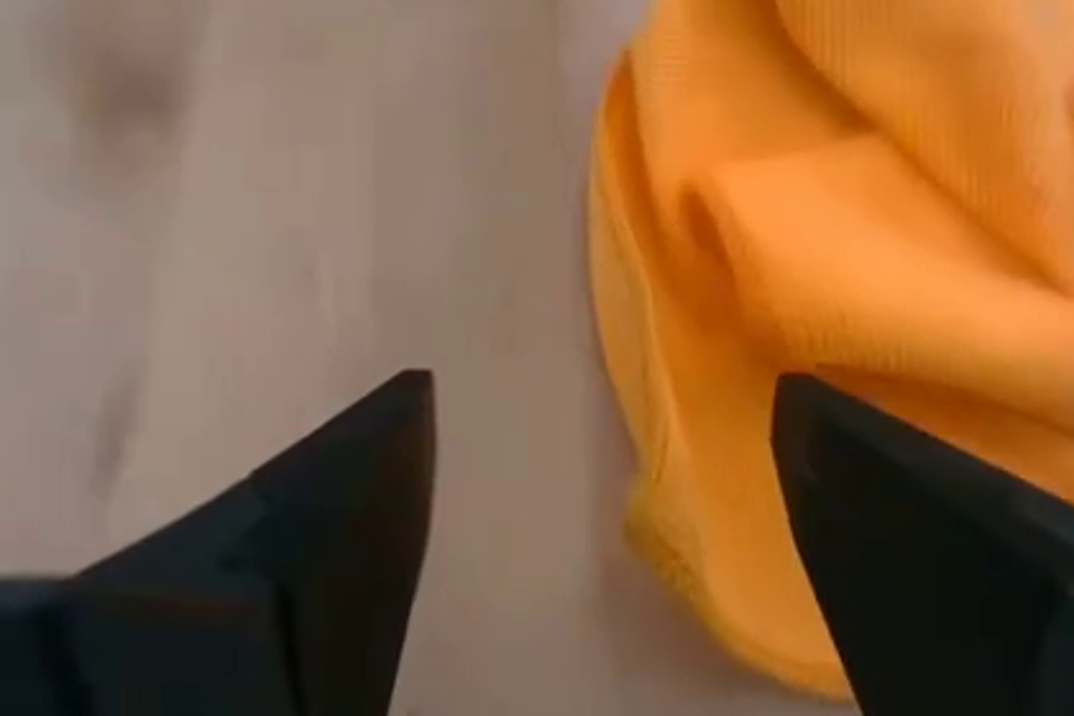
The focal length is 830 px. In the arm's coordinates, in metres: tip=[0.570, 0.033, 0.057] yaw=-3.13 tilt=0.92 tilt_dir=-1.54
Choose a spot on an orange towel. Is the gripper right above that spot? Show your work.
Orange towel: pixel (970, 190)
Going straight down, the gripper lands at: (596, 544)
Error right in the picture ~ 0.081 m
Error up in the picture ~ 0.069 m
Picture right, in the arm's axes = (cos(yaw), sin(yaw)) = (cos(-3.13), sin(-3.13)) = (-1.000, -0.012)
Picture up, in the arm's axes = (-sin(yaw), cos(yaw)) = (0.012, -1.000)
Move = error right * picture right + error up * picture up = 0.081 * (-1.000, -0.012) + 0.069 * (0.012, -1.000) = (-0.080, -0.070) m
New position = tip + move = (0.570, 0.033) + (-0.080, -0.070) = (0.490, -0.037) m
Distance to move = sqrt((-0.080)**2 + (-0.070)**2) = 0.106 m
Lined up (within 0.02 m)? 0.106 >= 0.02, so no
